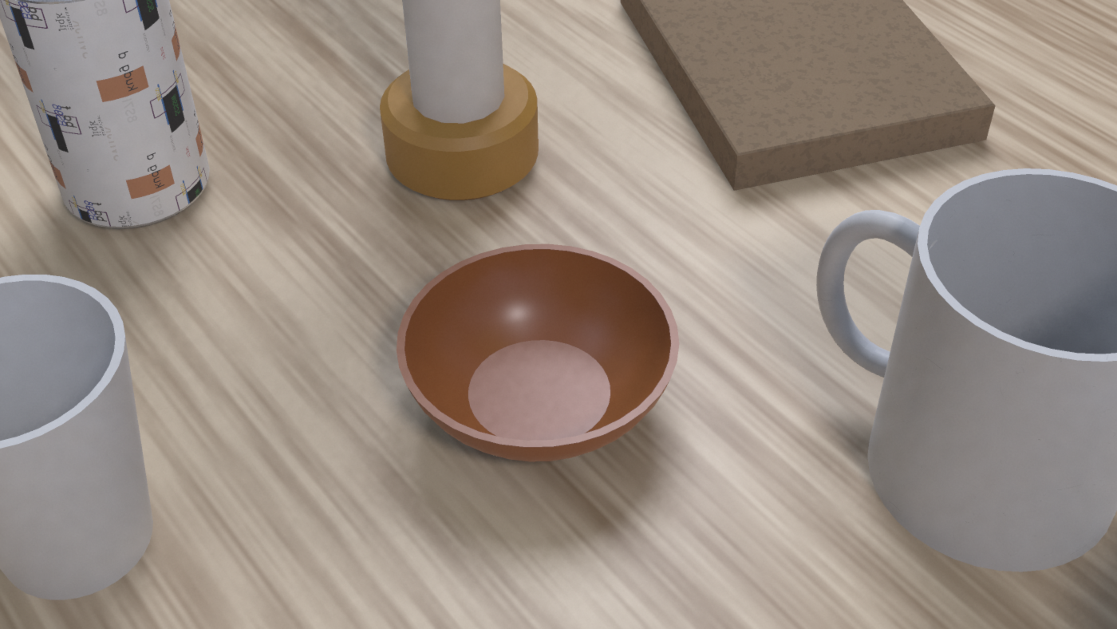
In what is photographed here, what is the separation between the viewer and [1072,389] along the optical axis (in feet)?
1.334

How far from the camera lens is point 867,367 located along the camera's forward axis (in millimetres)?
508

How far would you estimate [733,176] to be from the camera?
0.615 m

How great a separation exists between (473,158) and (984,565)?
0.888ft

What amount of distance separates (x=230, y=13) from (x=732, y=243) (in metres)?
0.312

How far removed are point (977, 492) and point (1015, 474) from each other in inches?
0.64

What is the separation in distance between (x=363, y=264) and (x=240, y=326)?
6.0 cm

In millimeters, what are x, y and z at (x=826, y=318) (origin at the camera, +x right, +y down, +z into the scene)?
(100, 2, 508)

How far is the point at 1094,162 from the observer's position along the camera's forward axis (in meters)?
0.632

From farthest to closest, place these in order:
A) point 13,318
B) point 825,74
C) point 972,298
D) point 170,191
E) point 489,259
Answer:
point 825,74 > point 170,191 > point 489,259 > point 972,298 > point 13,318

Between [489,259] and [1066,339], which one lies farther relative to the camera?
[489,259]

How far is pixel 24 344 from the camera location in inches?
18.14

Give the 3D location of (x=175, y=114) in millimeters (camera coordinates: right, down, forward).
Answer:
(-163, -85, 580)

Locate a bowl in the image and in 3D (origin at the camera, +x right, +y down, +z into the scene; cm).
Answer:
(538, 350), at (-0.8, 1.4, 54.4)

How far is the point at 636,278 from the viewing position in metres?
0.530

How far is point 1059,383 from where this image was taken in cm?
40.6

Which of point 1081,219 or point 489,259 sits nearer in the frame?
point 1081,219

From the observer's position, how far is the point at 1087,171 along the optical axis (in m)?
0.627
